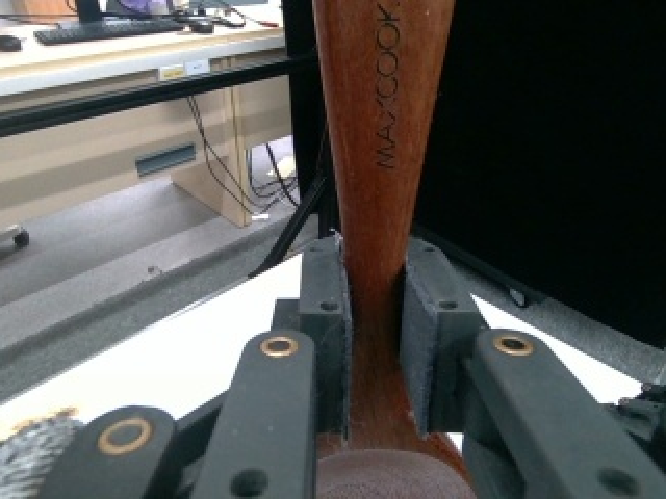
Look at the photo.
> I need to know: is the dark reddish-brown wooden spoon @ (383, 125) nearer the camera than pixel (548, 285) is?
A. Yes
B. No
A
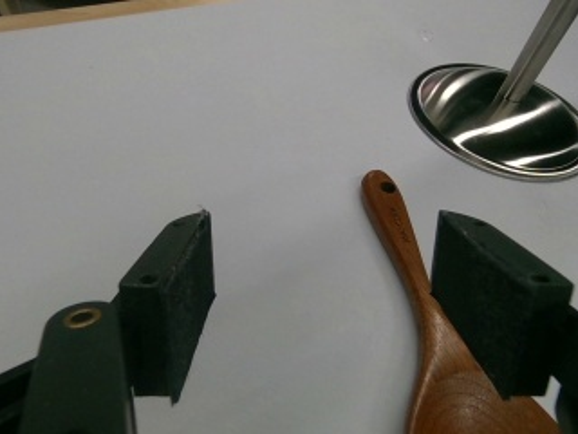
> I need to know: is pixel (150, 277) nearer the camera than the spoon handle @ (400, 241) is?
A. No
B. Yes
B
